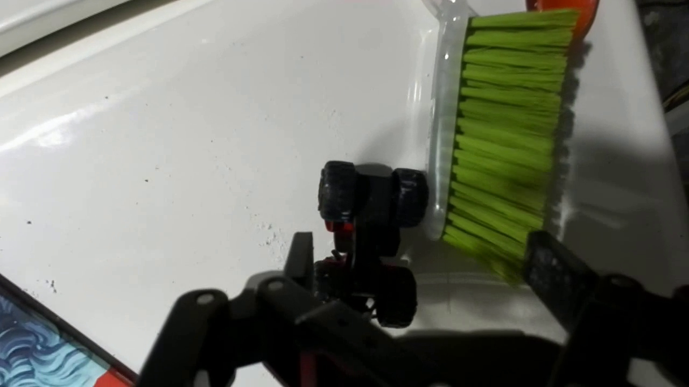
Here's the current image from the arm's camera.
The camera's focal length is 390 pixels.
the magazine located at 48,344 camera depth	221 mm
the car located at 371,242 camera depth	196 mm
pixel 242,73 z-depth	216 mm
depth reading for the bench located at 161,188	222 mm
